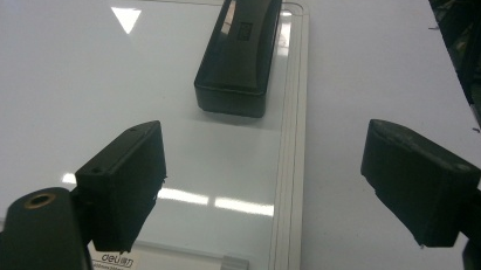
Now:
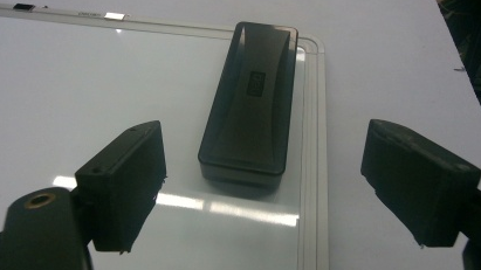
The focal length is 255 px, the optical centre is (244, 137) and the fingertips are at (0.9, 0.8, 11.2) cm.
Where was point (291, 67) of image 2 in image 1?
[276, 19]
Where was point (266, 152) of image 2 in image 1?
[251, 78]
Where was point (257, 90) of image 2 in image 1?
[245, 36]
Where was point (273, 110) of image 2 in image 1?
[258, 50]
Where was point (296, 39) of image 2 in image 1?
[282, 0]
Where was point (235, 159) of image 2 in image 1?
[225, 83]
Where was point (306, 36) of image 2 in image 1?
[292, 1]
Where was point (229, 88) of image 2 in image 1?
[222, 34]
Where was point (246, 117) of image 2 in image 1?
[235, 55]
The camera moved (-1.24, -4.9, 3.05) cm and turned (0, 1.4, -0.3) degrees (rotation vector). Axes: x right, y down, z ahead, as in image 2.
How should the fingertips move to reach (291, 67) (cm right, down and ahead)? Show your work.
Same point in image 1: (276, 19)
Lens distortion: small
Without the rotation = (276, 19) rotated by (0, -1.4, 0.3) degrees = (270, 19)
Disparity in y = 19 - 67 = -48 px
Pixels from centre = 19 - 137 = -118 px
Depth = (focal length * move down - pixels from centre * move ahead) / disparity = (255 * (-4.9) - (-118) * 3.05) / (-48) = (-1249.5 - (-359.9)) / (-48) = -889.6 / (-48) = 18.5 cm
Right of the camera = (x - centre x) * depth / focal length = (291 - 244) * 18.5 / 255 = 3.4 cm
Down from the camera = (y - centre y) * depth / focal length = (67 - 137) * 18.5 / 255 = -5.1 cm
Offset = (right, down, depth) - fingertips = (3.4, -5.1, 18.5) - (0.9, 0.8, 11.2) = (2.5, -5.9, 7.3) cm
If I closed now, would that point be between the fingertips? no
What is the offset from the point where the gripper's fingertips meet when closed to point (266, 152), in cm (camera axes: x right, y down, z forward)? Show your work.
Same point in image 1: (251, 78)
Lens distortion: small
Without the rotation = (251, 78) rotated by (0, -1.4, 0.3) degrees = (245, 78)
Disparity in y = 78 - 152 = -74 px
Pixels from centre = 78 - 137 = -59 px
Depth = (focal length * move down - pixels from centre * move ahead) / disparity = (255 * (-4.9) - (-59) * 3.05) / (-74) = (-1249.5 - (-179.95)) / (-74) = -1069.55 / (-74) = 14.5 cm
Right of the camera = (x - centre x) * depth / focal length = (266 - 244) * 14.5 / 255 = 1.3 cm
Down from the camera = (y - centre y) * depth / focal length = (152 - 137) * 14.5 / 255 = 0.9 cm
Offset = (right, down, depth) - fingertips = (1.3, 0.9, 14.5) - (0.9, 0.8, 11.2) = (0.4, 0.1, 3.3) cm
If I closed now, would that point be between the fingertips? no
